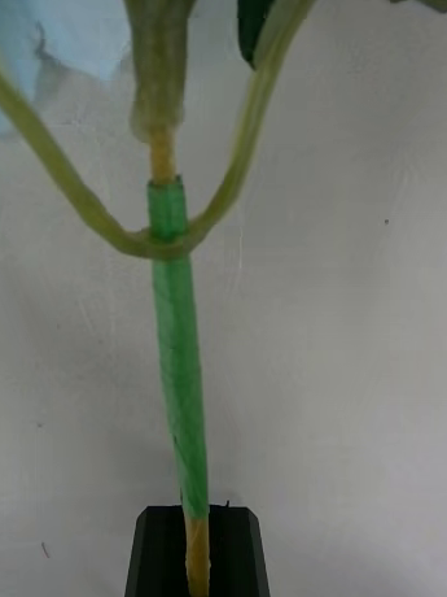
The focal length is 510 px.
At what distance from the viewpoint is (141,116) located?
85mm

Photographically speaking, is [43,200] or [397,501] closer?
[43,200]

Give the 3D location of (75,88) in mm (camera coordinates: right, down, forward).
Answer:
(-25, -36, 84)

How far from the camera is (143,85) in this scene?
8.0 cm

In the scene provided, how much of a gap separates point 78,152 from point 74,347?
3.8 centimetres

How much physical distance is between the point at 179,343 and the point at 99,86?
0.049m

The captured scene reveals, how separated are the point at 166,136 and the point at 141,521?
7.3cm

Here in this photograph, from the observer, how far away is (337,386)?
10.6 centimetres

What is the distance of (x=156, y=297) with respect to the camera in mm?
97

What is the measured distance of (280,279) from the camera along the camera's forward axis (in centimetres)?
9.8

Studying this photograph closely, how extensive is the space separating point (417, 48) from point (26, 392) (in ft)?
0.322

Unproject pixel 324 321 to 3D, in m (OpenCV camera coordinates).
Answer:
(0.020, 0.004, 0.102)

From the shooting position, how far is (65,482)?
4.35 inches

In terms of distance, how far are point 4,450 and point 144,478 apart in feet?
0.099

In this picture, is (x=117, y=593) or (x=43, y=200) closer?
(x=43, y=200)

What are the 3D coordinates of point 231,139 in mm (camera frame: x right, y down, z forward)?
(1, -28, 89)

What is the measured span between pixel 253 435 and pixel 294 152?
2.30 inches

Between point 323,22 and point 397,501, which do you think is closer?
point 323,22

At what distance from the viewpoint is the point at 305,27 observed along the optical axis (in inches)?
3.31

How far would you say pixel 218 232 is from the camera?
0.311 ft

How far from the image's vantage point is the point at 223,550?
9.3cm
